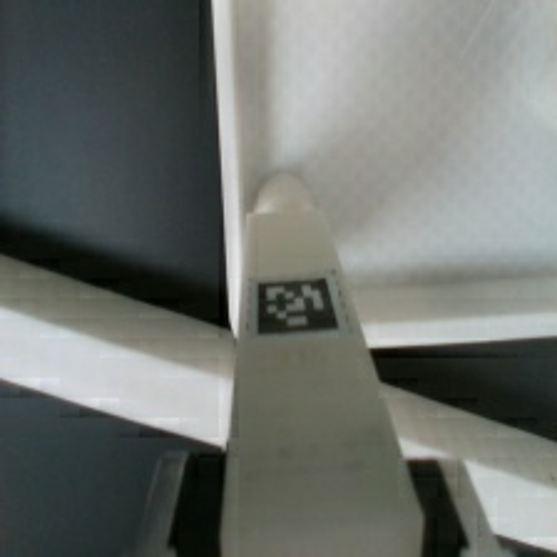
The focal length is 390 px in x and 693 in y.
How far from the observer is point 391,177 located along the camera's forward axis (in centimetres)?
18.9

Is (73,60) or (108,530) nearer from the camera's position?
(73,60)

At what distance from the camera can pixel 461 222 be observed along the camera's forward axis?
19.4 centimetres

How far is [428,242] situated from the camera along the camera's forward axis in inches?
7.69

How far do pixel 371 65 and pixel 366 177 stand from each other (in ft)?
0.10

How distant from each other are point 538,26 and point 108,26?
193 mm

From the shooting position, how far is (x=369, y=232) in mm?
195

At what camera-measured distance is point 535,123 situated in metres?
0.18

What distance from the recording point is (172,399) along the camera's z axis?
184mm

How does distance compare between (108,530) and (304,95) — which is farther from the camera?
(108,530)

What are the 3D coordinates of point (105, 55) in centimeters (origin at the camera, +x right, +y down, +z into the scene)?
(-8.1, -5.6, 18.0)

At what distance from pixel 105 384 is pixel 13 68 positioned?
92mm

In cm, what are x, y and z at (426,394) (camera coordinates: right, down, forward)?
(7.8, 3.7, 21.3)

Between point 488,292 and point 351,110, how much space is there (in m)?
0.09

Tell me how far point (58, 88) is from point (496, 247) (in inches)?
8.43

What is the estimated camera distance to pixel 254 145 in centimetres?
18.6

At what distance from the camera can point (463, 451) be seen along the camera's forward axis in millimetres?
189

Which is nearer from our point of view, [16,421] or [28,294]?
[28,294]

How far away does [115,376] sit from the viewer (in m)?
0.18

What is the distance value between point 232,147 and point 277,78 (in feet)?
0.10

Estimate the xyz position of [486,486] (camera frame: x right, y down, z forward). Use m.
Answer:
(0.098, 0.057, 0.190)
